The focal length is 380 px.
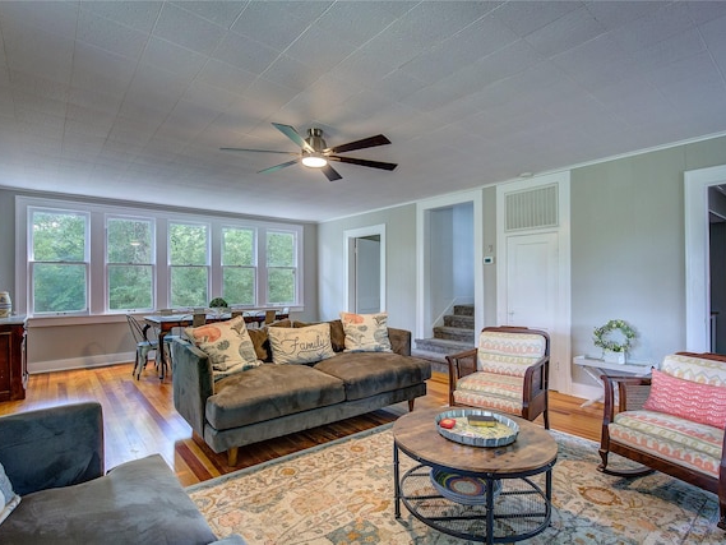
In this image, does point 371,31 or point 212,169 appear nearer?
point 371,31

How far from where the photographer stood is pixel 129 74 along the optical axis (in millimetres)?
2272

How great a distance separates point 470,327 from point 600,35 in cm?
462

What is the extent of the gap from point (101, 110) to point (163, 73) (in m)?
0.86

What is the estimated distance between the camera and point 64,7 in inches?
66.8

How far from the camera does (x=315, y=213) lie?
7.32m

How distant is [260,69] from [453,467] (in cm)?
239

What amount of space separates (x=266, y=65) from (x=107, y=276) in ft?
17.0

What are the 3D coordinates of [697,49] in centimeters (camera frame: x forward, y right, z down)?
(214, 181, -121)

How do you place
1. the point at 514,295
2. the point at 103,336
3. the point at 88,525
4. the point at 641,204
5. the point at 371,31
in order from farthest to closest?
the point at 103,336, the point at 514,295, the point at 641,204, the point at 371,31, the point at 88,525

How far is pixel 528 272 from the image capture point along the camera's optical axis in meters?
4.76

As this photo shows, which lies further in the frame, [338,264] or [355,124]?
[338,264]

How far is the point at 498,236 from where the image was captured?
5.04 meters

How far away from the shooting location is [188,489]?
2.40 metres

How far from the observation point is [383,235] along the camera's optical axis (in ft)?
22.2

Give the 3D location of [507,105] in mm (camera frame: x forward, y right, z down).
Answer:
(2783, 1030, -1197)

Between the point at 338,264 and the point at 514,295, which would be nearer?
the point at 514,295

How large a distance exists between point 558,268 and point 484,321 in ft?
3.75

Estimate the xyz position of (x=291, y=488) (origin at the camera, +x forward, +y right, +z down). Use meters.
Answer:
(2.42, -0.46, 1.37)

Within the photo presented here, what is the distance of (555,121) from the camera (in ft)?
10.2

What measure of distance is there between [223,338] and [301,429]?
100 cm

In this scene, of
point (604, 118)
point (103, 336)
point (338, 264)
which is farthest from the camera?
point (338, 264)

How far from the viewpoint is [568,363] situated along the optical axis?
4398mm
